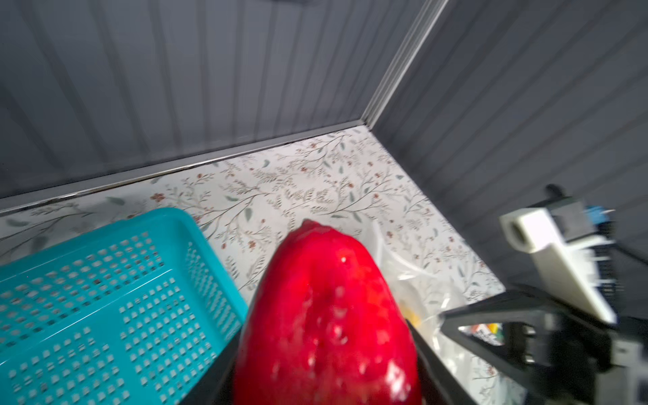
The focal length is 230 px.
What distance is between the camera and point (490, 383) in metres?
0.439

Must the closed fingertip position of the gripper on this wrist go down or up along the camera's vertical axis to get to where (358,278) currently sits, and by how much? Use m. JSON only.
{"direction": "up", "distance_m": 0.028}

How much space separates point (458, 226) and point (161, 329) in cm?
75.0

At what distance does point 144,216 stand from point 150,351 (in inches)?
6.57

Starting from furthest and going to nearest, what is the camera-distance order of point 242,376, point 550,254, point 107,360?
point 107,360, point 550,254, point 242,376

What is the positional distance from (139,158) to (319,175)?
0.365m

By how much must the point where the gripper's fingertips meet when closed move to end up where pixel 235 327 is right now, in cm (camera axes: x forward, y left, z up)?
(19.5, 11.2, -9.7)

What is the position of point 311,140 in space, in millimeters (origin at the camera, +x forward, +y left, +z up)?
(629, 37, 161)

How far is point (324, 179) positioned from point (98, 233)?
1.354 feet

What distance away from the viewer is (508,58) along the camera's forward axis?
1.635 ft

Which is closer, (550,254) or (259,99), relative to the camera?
(550,254)

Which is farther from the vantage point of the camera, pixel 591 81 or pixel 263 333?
pixel 591 81

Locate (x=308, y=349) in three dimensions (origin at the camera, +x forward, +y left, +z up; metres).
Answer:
(0.061, 0.004, -0.037)

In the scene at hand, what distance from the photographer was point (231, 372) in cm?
7.0

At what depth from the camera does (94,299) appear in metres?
0.290

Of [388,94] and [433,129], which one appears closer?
[433,129]

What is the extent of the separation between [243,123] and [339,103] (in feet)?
0.964

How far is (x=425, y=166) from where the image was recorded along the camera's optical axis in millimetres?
720

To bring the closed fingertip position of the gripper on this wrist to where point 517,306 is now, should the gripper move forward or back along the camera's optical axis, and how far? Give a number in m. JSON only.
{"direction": "forward", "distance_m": 0.097}

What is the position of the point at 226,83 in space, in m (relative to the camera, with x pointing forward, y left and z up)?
(0.417, 0.180, 0.205)

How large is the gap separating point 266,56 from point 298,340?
476 millimetres

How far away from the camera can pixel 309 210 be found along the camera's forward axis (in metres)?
0.504

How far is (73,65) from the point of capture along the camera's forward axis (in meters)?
0.283

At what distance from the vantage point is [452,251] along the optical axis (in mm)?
593

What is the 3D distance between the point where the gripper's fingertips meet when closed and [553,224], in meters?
0.206

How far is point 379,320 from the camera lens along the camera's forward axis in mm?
66

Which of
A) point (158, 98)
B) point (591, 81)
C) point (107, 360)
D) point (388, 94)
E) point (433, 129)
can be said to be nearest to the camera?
point (107, 360)
